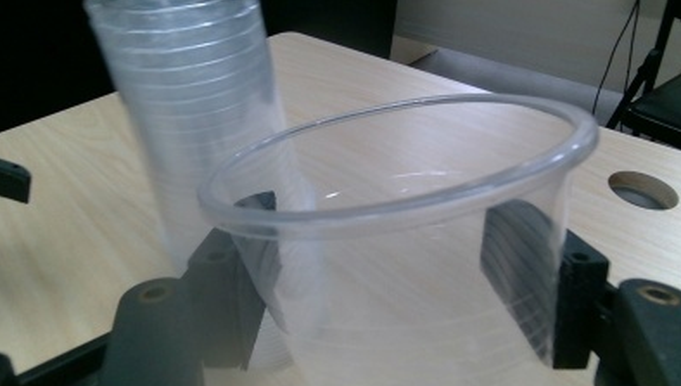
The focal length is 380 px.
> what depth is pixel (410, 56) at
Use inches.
I'd say 87.0 in.
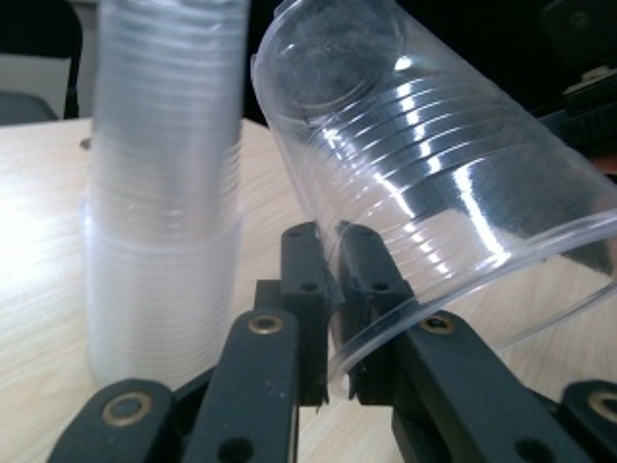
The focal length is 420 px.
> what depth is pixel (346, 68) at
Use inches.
I'd say 4.4 in.
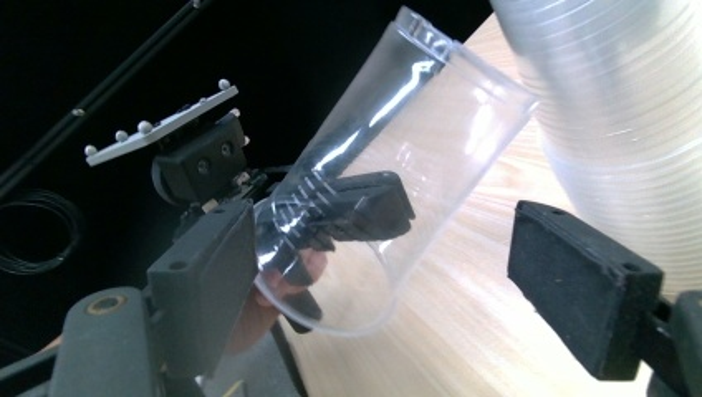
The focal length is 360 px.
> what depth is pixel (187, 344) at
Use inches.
I'd say 2.6 in.
